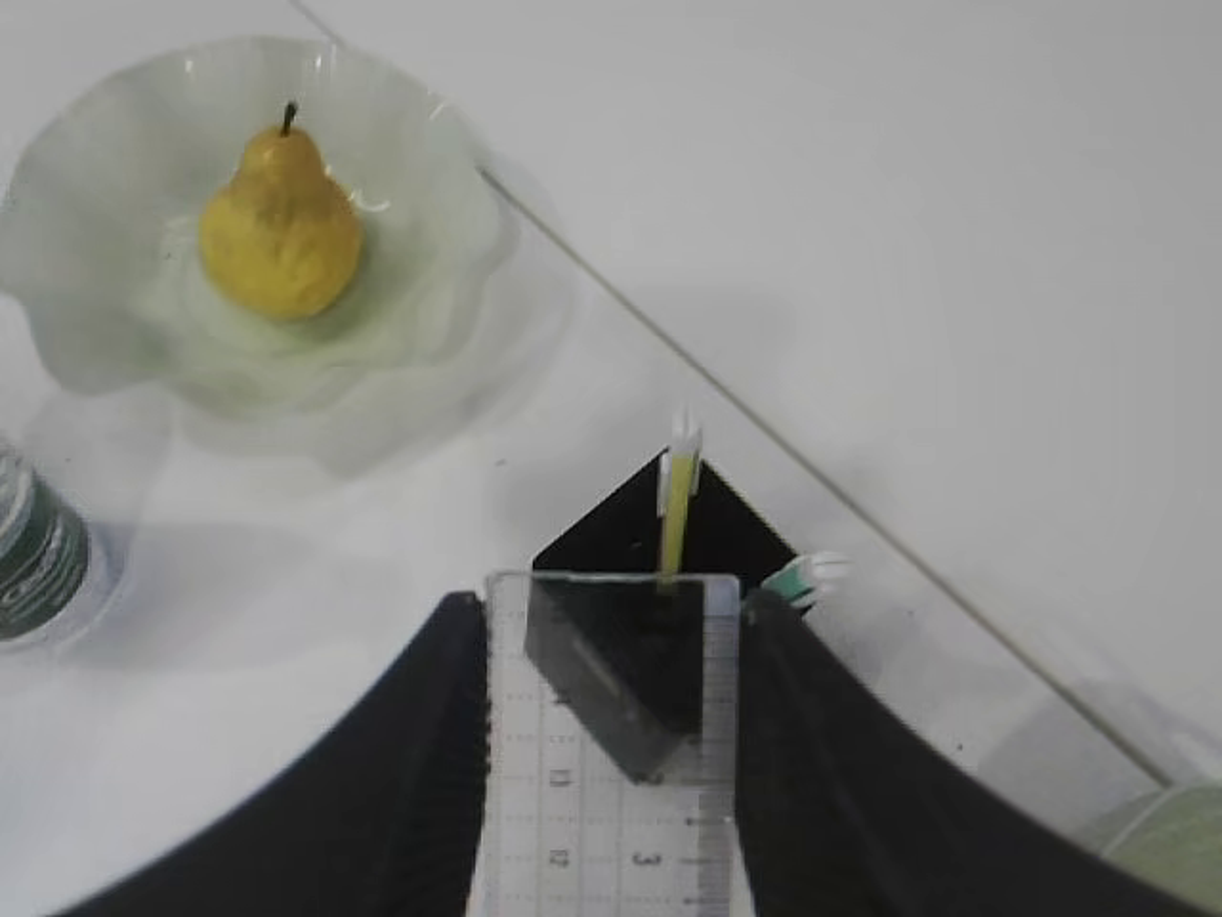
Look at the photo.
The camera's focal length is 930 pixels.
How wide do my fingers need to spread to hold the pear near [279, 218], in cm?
7.2
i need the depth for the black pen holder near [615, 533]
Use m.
0.344
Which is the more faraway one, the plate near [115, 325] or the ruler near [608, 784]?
plate
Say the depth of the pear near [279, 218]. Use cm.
41.7
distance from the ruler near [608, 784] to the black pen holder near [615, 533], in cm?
22.2
